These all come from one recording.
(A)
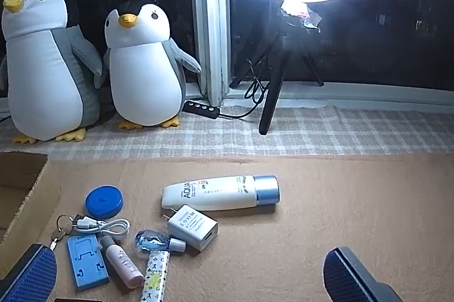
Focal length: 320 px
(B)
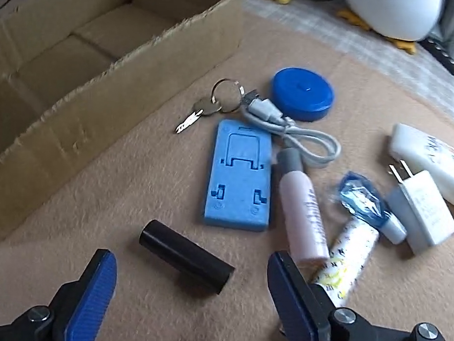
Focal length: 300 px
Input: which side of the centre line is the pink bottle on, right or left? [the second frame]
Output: right
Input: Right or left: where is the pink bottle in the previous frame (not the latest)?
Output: left
